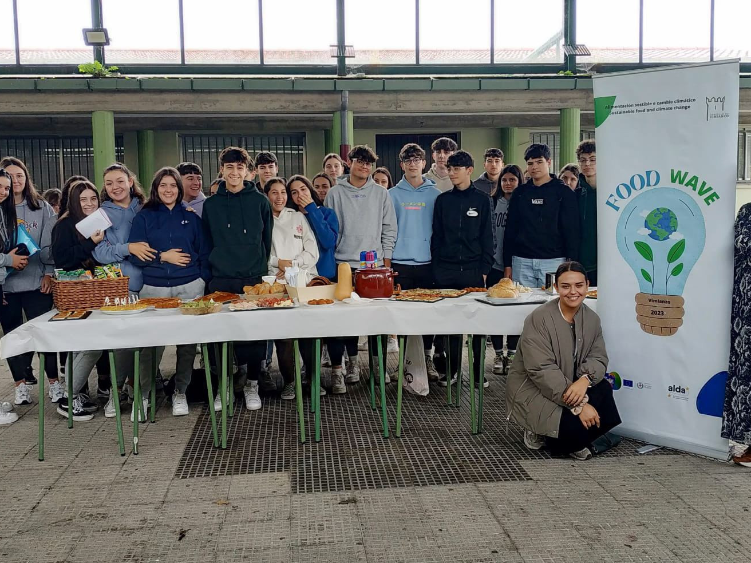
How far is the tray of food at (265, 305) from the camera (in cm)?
391.6
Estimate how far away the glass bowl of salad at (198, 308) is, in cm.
377.9
